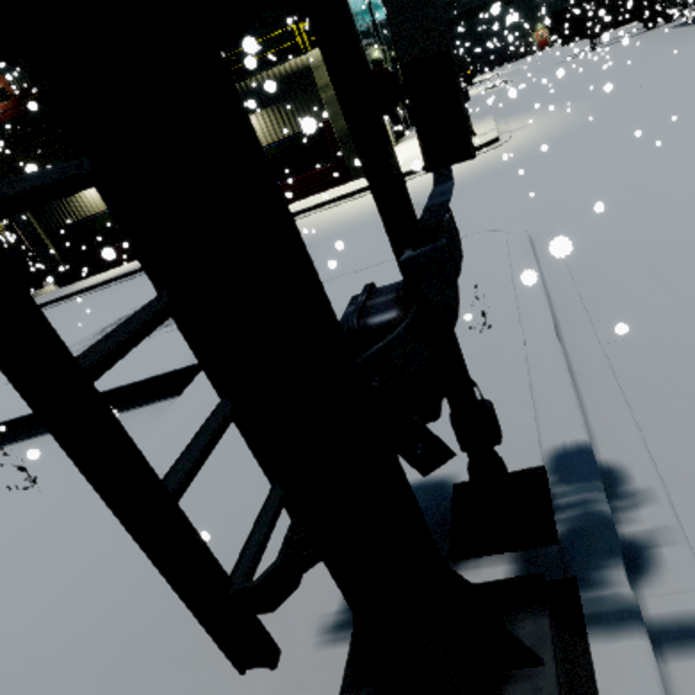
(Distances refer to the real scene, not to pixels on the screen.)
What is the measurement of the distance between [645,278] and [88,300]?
74.1ft

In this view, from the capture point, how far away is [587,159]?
13.7 meters

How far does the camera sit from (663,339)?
5.36 m

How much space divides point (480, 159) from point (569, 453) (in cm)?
1739

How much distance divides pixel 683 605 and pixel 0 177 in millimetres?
42947

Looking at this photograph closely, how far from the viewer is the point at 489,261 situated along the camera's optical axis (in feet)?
28.8

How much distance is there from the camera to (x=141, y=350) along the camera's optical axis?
1217 centimetres

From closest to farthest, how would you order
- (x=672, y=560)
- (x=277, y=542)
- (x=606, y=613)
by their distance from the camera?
(x=606, y=613), (x=672, y=560), (x=277, y=542)

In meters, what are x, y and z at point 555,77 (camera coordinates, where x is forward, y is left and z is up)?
(38.07, -13.80, 17.43)

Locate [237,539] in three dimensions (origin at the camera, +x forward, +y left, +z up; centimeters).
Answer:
(474, 89, -161)

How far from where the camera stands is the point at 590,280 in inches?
288

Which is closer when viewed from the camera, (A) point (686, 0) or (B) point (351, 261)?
(B) point (351, 261)

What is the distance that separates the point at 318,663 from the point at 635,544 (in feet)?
6.80

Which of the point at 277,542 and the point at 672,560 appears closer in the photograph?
the point at 672,560

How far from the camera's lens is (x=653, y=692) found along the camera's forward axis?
2.27 meters

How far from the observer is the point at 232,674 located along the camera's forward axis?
11.2 feet

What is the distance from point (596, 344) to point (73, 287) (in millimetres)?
27084

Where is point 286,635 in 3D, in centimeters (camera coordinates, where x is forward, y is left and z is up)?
(355, 38, -186)

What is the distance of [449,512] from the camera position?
3.97 m

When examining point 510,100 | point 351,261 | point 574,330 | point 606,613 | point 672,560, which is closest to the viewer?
point 606,613

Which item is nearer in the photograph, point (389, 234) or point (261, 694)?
point (389, 234)

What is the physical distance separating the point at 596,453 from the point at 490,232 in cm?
667

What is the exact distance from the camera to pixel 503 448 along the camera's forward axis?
4370 mm
